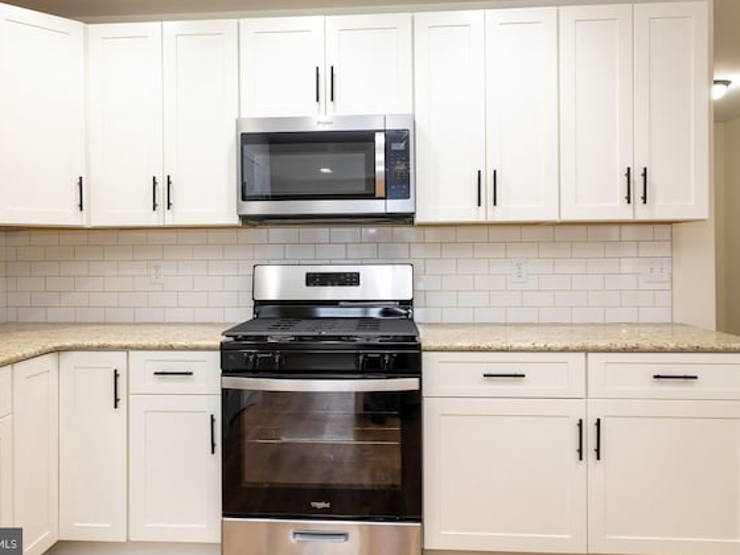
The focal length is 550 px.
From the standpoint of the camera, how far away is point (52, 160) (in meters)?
2.28

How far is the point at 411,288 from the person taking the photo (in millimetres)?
2534

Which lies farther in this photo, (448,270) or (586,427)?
(448,270)

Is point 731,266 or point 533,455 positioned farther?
point 731,266

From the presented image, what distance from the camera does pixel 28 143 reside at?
2.21 m

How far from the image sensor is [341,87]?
233cm

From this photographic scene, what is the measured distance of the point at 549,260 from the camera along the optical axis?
262 cm

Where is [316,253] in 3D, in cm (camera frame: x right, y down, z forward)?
(-26, -12, 263)

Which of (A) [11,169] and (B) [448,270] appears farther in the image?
(B) [448,270]

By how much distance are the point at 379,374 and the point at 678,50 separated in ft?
5.87

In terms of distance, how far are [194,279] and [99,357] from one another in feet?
2.23

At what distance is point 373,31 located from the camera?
232cm

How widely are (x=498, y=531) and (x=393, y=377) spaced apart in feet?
2.31

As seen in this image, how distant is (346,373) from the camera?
2.01 meters

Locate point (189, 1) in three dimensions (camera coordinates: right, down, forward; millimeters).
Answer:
(-839, -1280, 2534)

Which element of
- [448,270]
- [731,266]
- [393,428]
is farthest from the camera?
[731,266]

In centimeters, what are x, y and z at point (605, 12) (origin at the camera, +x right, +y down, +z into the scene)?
(97, -109, 229)

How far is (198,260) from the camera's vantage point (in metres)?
2.68

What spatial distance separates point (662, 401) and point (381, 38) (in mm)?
1788

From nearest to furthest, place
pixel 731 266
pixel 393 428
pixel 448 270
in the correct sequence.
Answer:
1. pixel 393 428
2. pixel 448 270
3. pixel 731 266

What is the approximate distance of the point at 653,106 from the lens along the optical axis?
2.29 metres

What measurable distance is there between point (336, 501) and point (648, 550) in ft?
3.77

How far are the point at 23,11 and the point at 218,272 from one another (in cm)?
134
